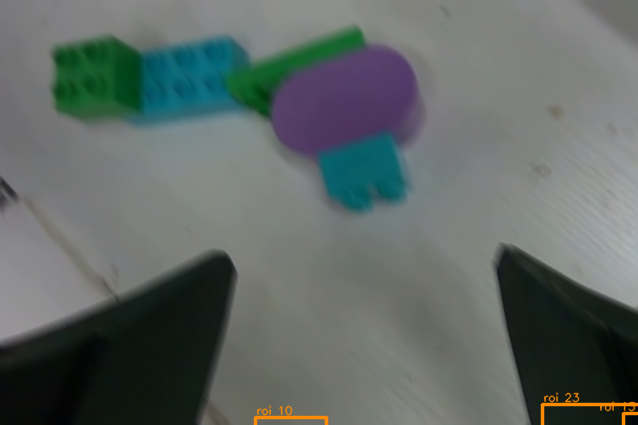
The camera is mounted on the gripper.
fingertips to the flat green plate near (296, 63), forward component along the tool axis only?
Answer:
9.2 centimetres
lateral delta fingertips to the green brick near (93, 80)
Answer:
left 12.3 centimetres
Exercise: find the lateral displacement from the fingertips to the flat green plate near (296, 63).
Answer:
left 3.0 centimetres
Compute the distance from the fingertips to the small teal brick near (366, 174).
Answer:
5.0 centimetres
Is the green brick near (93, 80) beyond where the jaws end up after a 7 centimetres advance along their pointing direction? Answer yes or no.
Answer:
yes
